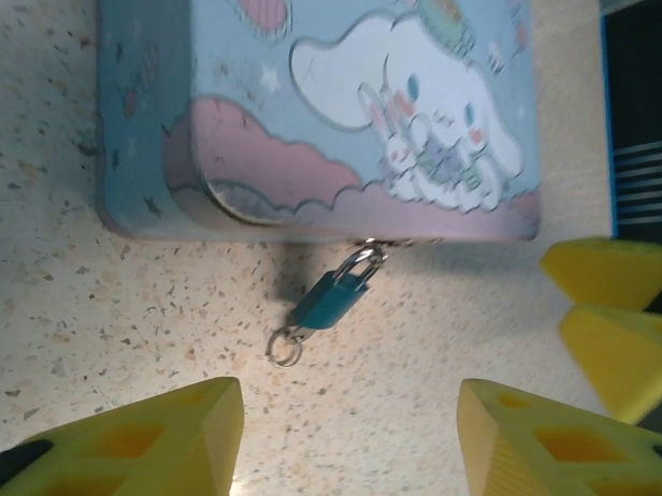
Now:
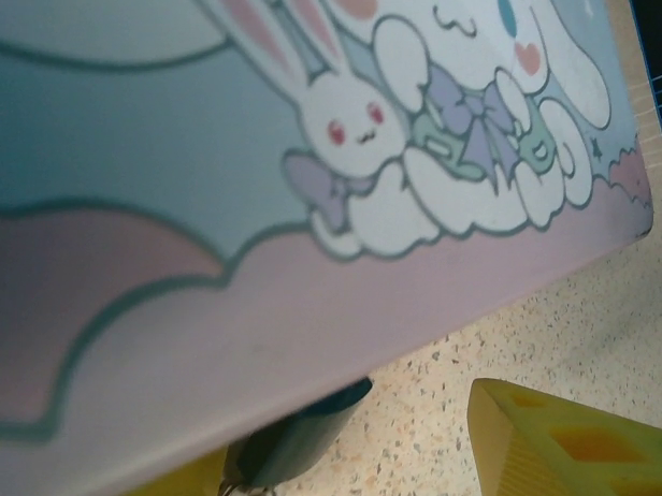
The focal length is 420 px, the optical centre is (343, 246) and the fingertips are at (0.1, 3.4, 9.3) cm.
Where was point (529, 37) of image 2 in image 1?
[478, 126]
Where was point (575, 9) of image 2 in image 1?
[511, 112]
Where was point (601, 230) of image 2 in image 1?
[497, 226]
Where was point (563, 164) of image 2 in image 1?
[483, 188]
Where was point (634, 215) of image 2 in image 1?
[522, 227]
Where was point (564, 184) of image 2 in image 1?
[481, 197]
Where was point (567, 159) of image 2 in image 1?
[487, 186]
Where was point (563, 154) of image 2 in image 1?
[485, 183]
